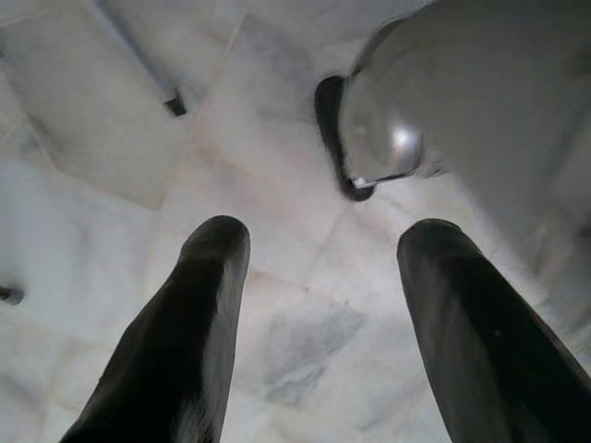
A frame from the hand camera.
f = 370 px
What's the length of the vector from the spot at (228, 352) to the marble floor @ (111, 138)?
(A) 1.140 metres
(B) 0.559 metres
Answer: B
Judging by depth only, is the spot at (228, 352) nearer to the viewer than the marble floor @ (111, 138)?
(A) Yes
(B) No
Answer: A
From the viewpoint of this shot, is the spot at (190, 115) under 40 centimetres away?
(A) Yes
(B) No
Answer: B
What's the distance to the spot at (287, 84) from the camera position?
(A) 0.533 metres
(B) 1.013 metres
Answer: A
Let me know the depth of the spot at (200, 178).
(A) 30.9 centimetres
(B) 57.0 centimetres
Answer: B
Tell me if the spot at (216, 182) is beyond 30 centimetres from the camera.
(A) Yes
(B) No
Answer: A
